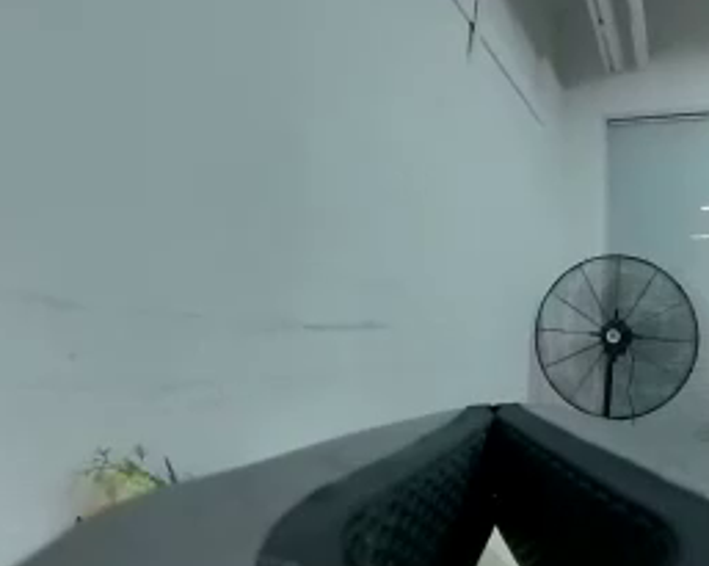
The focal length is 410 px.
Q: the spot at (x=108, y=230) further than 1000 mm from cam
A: Nope
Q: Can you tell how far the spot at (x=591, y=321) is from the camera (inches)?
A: 74.6 in
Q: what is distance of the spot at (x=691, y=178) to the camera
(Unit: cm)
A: 177.8 cm
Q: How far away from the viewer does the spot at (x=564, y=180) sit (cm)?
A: 224.1 cm
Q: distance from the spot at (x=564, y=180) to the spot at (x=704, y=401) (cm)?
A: 153.4 cm
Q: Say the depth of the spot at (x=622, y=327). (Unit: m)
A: 1.713 m
